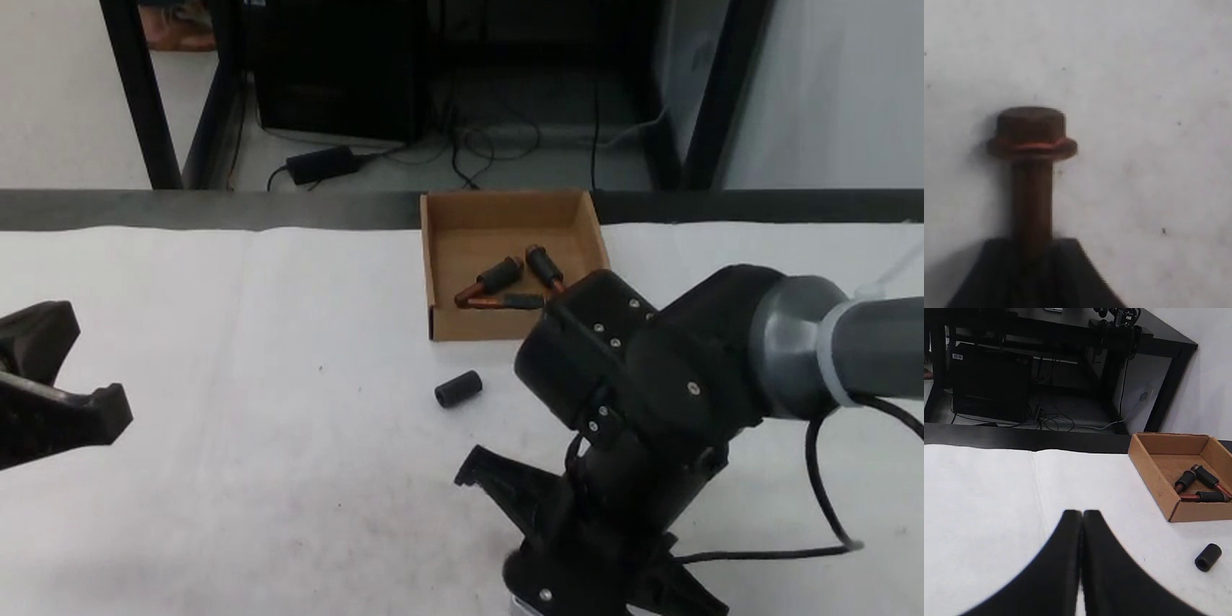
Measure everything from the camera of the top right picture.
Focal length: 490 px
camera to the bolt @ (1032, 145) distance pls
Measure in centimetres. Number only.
10.3

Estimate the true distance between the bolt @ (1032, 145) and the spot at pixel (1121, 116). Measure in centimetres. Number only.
3.1

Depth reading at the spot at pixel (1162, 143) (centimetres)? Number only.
13.1

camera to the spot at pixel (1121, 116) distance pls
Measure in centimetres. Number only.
12.5

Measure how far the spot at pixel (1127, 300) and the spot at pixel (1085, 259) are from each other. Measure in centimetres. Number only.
3.7

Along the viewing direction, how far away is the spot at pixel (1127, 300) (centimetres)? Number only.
13.6

